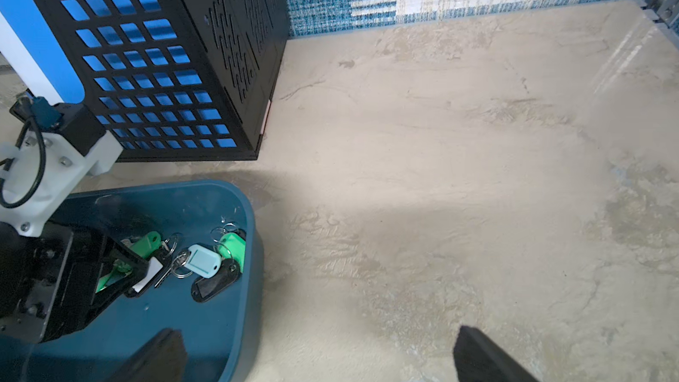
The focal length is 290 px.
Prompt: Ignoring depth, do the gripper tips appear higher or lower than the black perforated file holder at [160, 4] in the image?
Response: lower

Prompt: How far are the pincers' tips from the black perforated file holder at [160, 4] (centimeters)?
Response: 23.6

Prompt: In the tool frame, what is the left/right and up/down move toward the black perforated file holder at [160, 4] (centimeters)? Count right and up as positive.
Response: (-11.6, 10.1)

